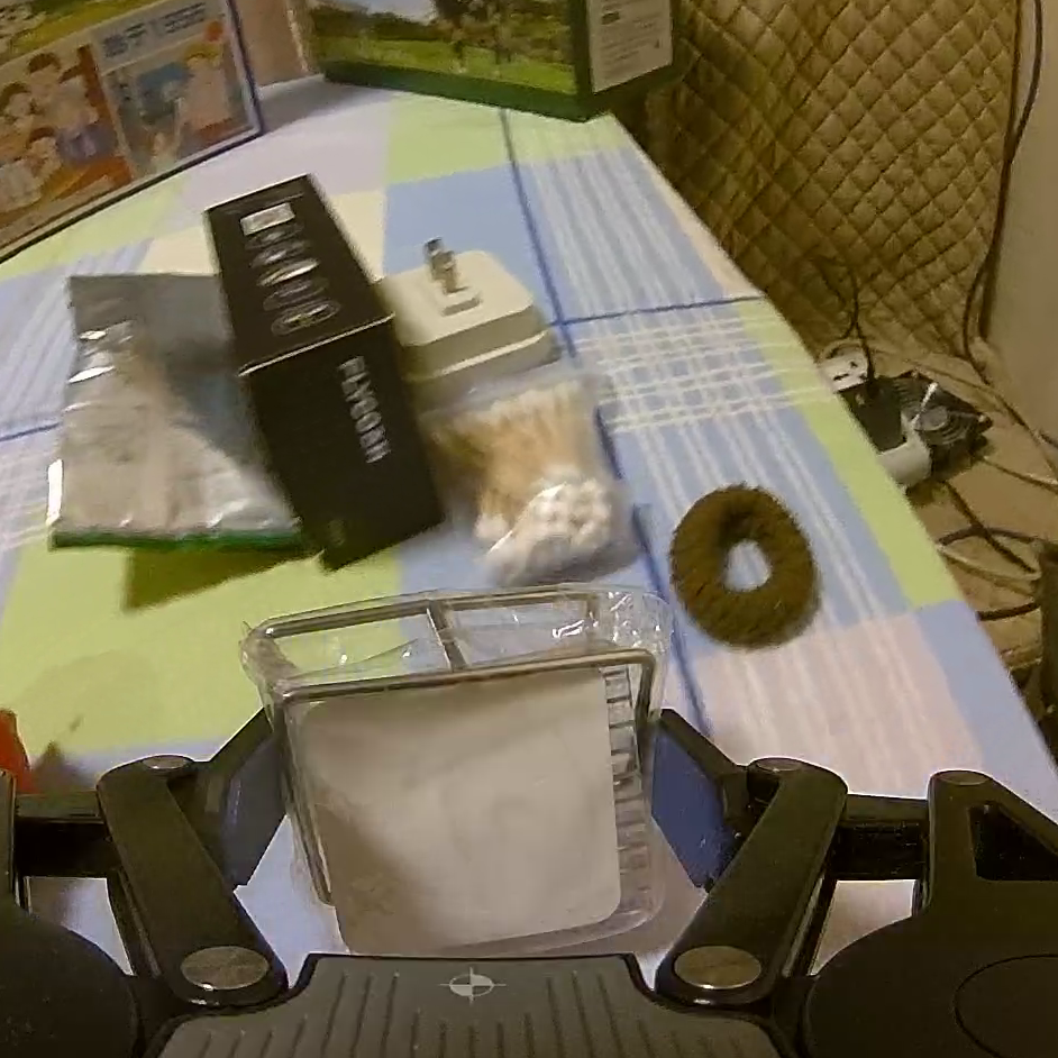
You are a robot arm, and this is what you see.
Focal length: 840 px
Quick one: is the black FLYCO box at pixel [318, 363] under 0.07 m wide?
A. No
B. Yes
B
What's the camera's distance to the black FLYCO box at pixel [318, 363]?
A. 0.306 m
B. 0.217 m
B
